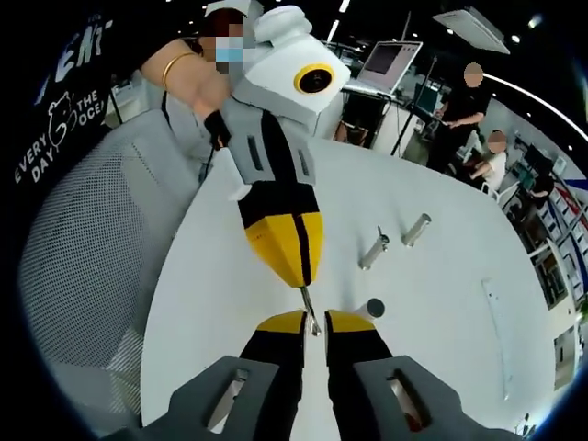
How far is the spot at pixel x=193, y=272 from where the picture was taken?
a: 0.21 m
b: 0.33 m
a

Find the distance between the spot at pixel x=419, y=153 and the camera.
a: 2.53 m
b: 1.50 m
a

Give me the range from the camera to the spot at pixel x=368, y=289.
a: 0.24 m
b: 0.51 m
c: 2.38 m
d: 1.10 m
a

camera to the spot at pixel x=322, y=206 longer than camera to the spot at pixel x=163, y=348?
a: No
b: Yes
b

